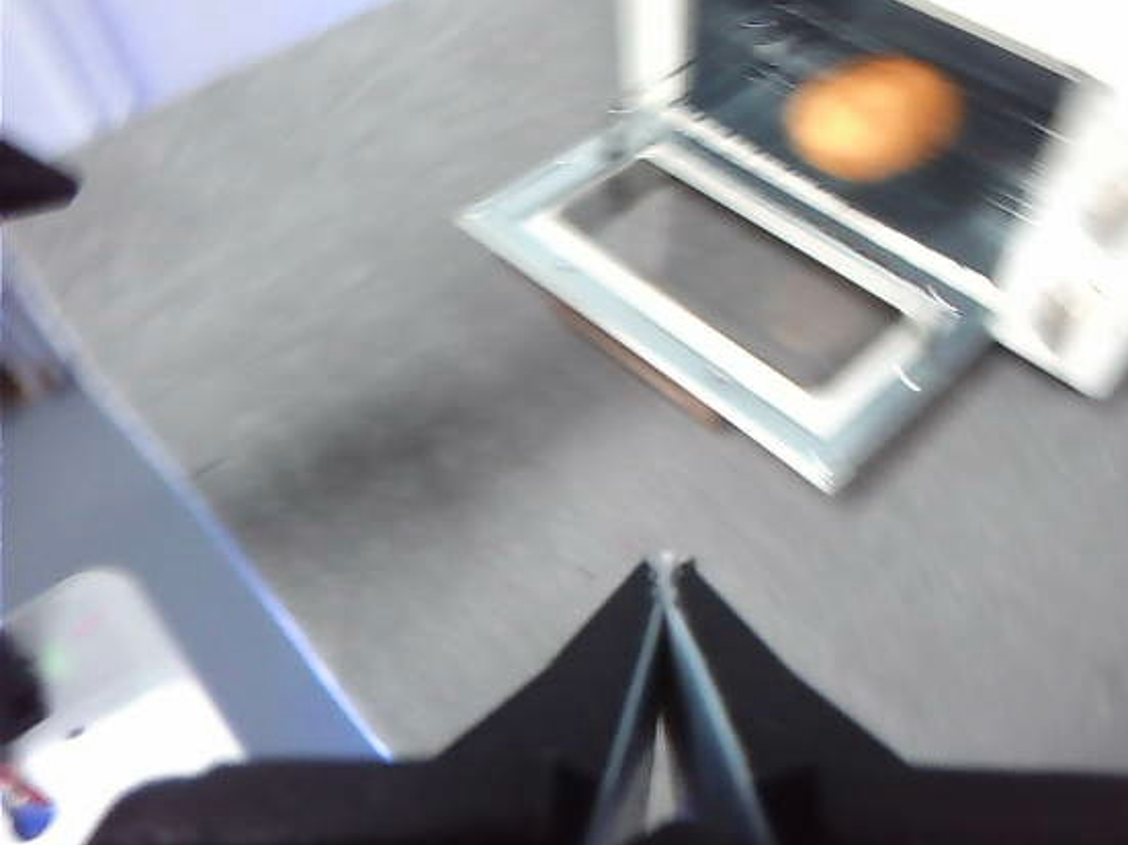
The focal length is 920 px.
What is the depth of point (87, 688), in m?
0.430
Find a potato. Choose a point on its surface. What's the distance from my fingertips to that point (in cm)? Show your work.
Where the fingertips would meet: pixel (670, 582), depth ≈ 13.4 cm
Potato: pixel (875, 117), depth ≈ 50.1 cm
Forward = object depth - fingertip depth = 50.1 - 13.4 = 36.7 cm
Right of the fingertips ≈ 11.0 cm
Down from the fingertips ≈ -18.2 cm
Total distance = √(forward² + right² + down²) = √(36.7² + 11.0² + (-18.2)²) = 42.4 cm
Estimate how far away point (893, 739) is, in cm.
41.6
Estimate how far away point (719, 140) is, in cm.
60.0
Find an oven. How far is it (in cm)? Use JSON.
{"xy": [1106, 224], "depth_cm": 42.6}
